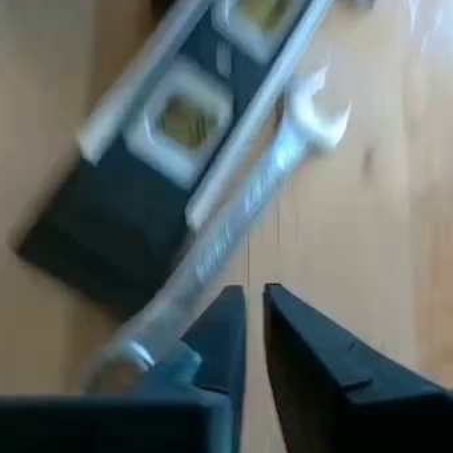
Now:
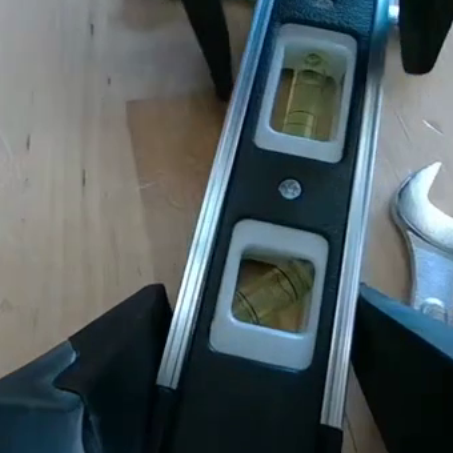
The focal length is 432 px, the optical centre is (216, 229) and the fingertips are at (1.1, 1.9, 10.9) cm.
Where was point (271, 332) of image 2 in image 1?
[169, 155]
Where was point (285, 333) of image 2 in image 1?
[179, 159]
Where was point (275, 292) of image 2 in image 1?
[185, 129]
